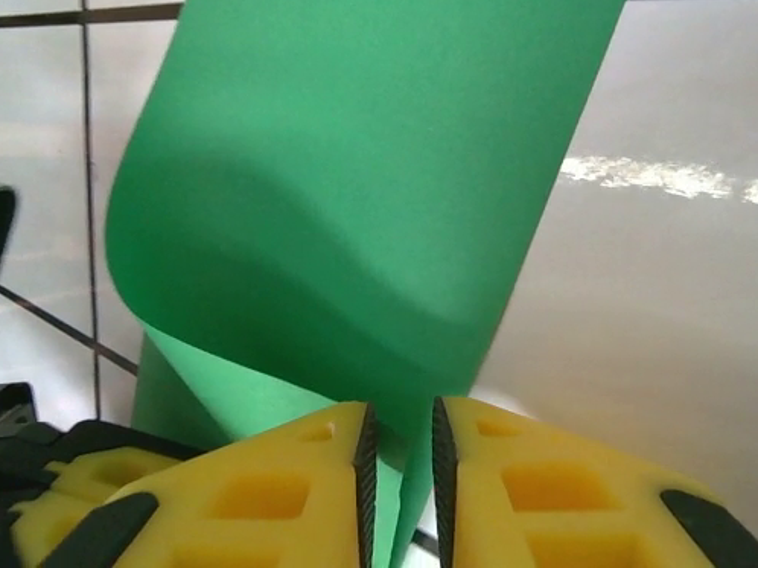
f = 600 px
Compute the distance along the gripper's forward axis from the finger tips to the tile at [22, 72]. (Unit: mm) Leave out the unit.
130
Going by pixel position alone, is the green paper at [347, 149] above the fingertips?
Yes
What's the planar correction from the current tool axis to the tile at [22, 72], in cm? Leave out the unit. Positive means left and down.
12.6, -2.4
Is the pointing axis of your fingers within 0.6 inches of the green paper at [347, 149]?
No
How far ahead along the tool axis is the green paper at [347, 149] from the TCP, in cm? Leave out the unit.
3.9
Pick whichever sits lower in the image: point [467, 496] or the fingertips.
Point [467, 496]
